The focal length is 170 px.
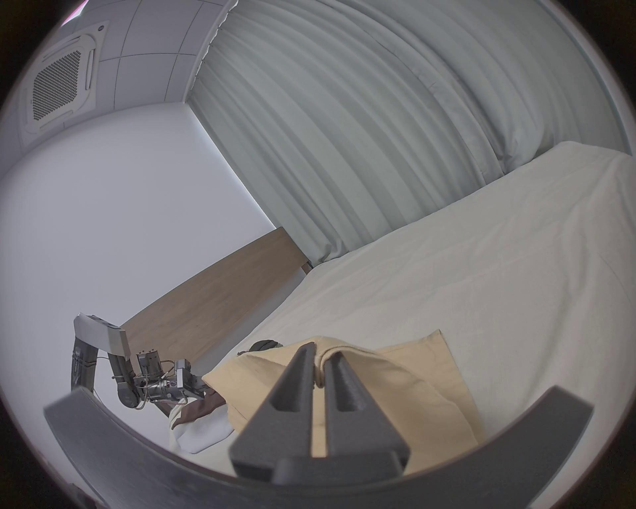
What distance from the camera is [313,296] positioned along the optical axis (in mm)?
879

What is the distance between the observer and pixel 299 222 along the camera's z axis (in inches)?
53.88

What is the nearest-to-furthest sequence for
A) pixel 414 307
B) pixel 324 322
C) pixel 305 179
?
pixel 414 307, pixel 324 322, pixel 305 179

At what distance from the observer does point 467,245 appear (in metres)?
0.400

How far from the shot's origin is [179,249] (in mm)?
979

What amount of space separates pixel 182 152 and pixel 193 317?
1443 millimetres

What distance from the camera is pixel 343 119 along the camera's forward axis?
84.1 centimetres

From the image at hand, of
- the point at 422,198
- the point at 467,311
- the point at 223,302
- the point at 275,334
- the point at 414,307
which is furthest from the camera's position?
the point at 223,302

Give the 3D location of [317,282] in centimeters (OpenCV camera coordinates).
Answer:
(-0.1, 16.7, 105.2)

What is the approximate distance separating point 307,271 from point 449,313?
1.266 meters

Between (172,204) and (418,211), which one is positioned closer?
(418,211)

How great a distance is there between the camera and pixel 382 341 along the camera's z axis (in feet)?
1.095

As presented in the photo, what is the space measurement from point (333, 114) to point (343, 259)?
0.934 meters

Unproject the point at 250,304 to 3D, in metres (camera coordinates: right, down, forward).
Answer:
(-0.444, 0.323, 1.078)

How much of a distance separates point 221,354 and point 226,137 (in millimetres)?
1732

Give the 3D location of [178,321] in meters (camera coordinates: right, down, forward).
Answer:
(-0.785, 0.371, 0.767)

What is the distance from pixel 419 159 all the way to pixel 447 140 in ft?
0.627

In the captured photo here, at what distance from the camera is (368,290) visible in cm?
57.7

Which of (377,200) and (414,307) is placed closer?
(414,307)

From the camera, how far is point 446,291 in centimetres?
32.8

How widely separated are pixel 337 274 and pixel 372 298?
44.6 cm

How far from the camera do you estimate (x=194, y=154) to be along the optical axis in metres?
1.256

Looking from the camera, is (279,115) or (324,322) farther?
(279,115)
